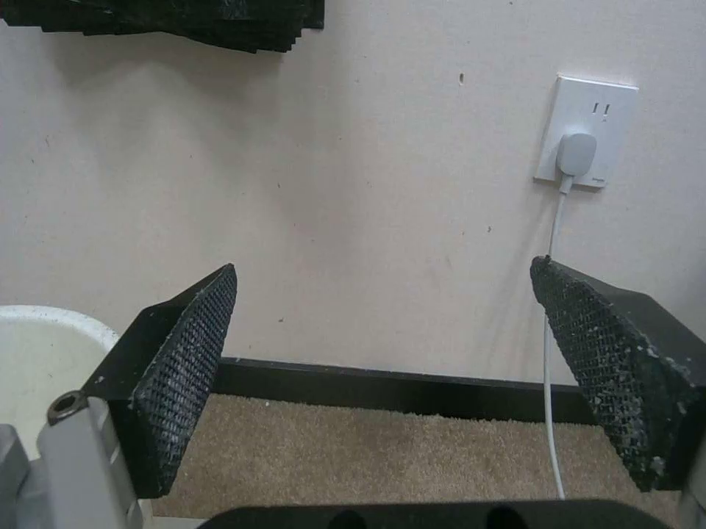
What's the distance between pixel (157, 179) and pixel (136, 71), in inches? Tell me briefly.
Around 3.8 inches, point to point.

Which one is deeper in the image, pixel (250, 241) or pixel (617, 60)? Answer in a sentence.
I'd go with pixel (250, 241).

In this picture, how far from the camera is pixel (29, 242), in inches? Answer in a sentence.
I'd say 18.8 inches.

